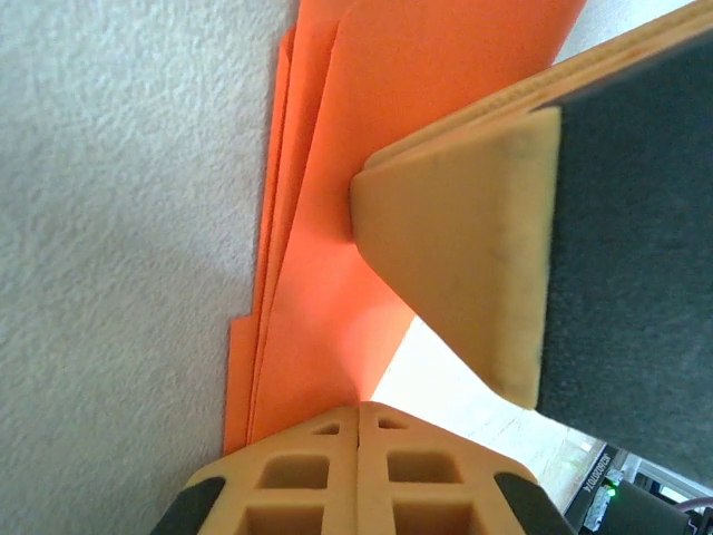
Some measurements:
Input: Estimate the camera's range to the stacked orange paper at column 335, row 146. Tell me briefly.
Output: The depth of the stacked orange paper at column 335, row 146 is 0.069 meters.
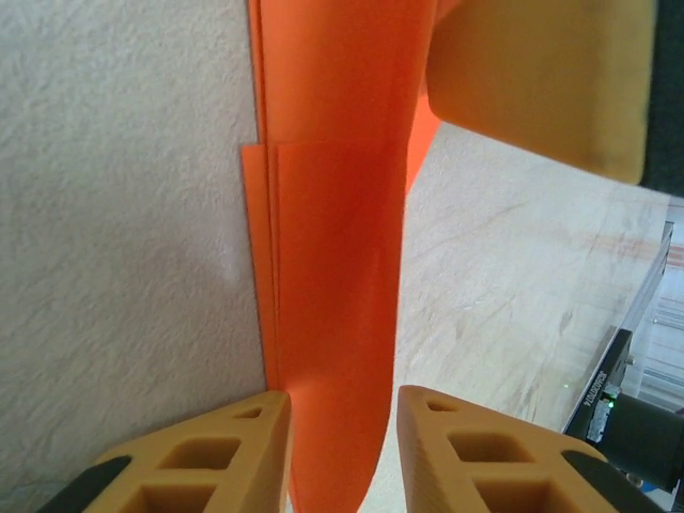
Input: Estimate the camera's range to the spot at pixel column 462, row 262. Tell me briefly.
Output: The depth of the spot at pixel column 462, row 262 is 0.145 meters.
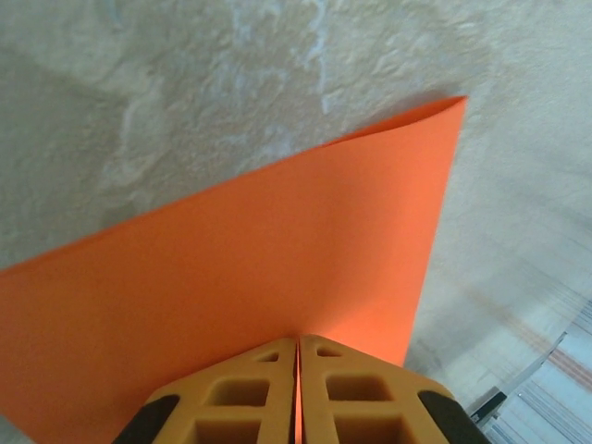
Input: Estimate the camera's range to the sheet at column 240, row 259. Tell me briefly.
Output: The depth of the sheet at column 240, row 259 is 0.065 meters.
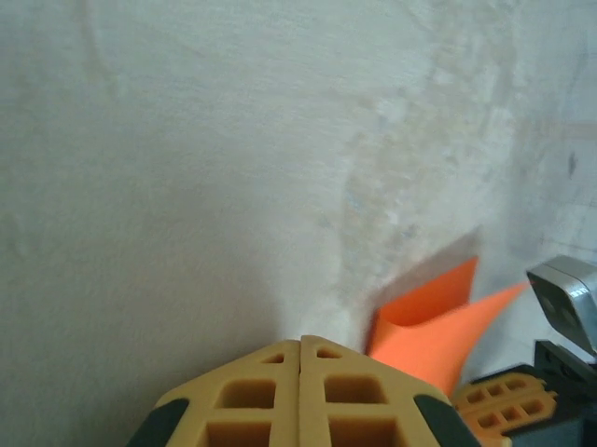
Input: Estimate the camera's range to the curled paper at column 428, row 340. Tell me briefly.
Output: The depth of the curled paper at column 428, row 340 is 0.155 meters.
